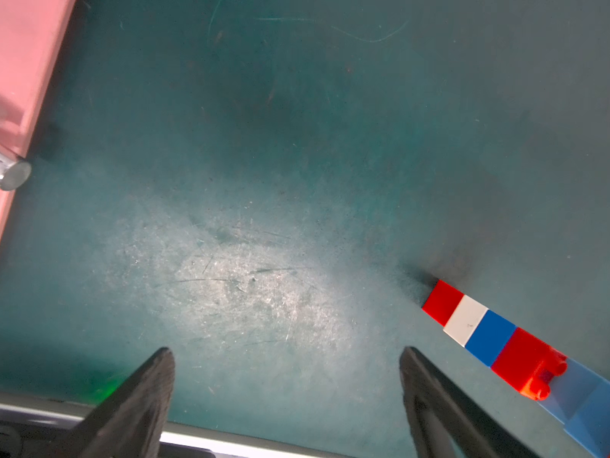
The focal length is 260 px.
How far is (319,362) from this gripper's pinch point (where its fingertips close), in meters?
0.149

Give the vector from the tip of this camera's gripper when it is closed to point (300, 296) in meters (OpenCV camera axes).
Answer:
(0.002, 0.002, 0.112)

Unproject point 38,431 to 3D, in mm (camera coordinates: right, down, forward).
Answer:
(-186, 133, 167)

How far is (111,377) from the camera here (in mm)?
180

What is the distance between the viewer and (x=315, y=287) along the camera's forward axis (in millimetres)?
210

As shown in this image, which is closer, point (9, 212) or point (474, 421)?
point (474, 421)

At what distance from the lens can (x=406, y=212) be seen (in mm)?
218

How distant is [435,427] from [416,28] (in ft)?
0.712

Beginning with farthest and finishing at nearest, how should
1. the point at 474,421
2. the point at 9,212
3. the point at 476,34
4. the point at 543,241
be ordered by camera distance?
the point at 543,241 > the point at 476,34 > the point at 9,212 > the point at 474,421

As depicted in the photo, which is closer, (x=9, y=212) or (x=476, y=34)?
(x=9, y=212)

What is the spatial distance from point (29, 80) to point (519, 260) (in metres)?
0.397

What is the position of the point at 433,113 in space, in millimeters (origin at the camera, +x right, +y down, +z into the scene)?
(98, -83, 203)

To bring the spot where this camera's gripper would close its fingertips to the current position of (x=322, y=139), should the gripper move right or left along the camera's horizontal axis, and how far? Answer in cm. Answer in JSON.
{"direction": "right", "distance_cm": 1.9}

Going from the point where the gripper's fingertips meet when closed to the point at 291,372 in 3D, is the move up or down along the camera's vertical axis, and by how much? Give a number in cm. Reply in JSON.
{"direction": "down", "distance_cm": 6.8}

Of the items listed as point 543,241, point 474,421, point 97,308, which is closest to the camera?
point 474,421

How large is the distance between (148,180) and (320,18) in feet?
0.482

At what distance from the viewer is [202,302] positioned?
7.33 inches

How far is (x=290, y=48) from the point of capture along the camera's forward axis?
162 mm

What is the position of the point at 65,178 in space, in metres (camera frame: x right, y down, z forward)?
(-0.144, -0.028, 0.143)

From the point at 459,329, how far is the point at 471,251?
0.074 metres

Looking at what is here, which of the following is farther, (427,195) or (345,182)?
(427,195)

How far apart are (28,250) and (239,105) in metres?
0.156

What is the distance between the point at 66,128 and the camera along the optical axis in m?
0.137

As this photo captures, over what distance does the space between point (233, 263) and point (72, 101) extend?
131 millimetres

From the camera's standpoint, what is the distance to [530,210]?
256mm

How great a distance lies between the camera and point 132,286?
16.9cm

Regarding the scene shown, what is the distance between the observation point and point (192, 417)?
20.7 cm
